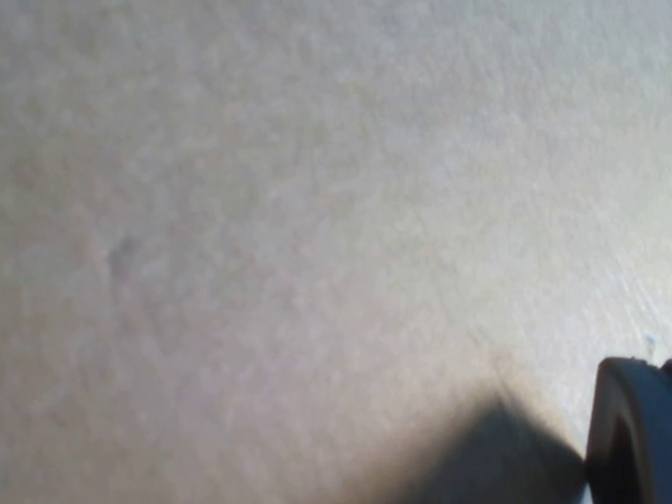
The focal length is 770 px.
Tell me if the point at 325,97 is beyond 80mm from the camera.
Yes
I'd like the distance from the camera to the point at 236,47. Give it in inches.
3.9in
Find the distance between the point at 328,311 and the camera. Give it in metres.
0.099m
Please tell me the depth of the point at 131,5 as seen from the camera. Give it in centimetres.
9.2cm
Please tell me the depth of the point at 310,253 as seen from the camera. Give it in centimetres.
9.9cm
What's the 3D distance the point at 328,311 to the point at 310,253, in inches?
0.3in
